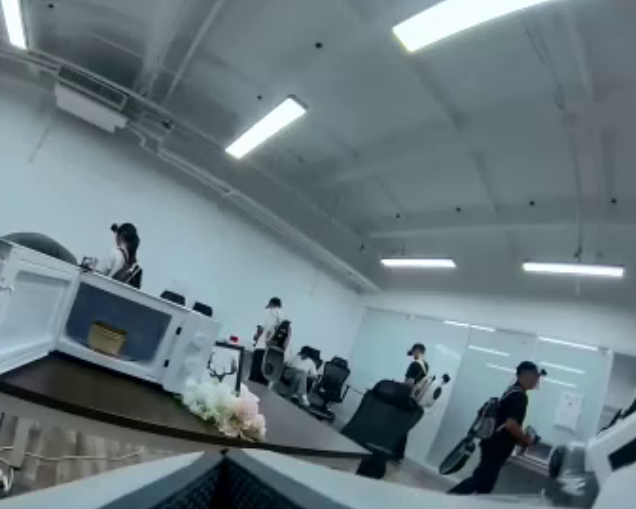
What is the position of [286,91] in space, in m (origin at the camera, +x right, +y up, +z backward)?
(-0.288, 1.983, -3.376)

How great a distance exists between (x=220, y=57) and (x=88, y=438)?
12.879ft

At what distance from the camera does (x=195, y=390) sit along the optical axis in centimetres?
65.6

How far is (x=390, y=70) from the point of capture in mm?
2910

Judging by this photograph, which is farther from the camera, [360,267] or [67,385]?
[360,267]

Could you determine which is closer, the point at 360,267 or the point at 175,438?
the point at 175,438

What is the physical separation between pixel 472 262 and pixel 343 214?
8.305 ft

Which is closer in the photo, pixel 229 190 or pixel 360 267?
pixel 229 190

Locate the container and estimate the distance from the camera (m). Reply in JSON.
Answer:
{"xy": [110, 339], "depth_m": 0.647}

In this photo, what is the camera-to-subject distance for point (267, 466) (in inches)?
3.13

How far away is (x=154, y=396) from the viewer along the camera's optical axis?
608 millimetres

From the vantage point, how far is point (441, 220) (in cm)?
488.2

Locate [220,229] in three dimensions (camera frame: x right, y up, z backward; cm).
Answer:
(-150.3, 42.3, -435.9)

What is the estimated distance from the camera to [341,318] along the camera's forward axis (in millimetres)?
5901

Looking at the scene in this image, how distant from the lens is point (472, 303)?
500.6 centimetres

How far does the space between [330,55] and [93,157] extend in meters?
3.25

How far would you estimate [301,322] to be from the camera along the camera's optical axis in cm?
526.0

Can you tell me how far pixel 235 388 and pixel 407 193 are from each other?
4416 mm
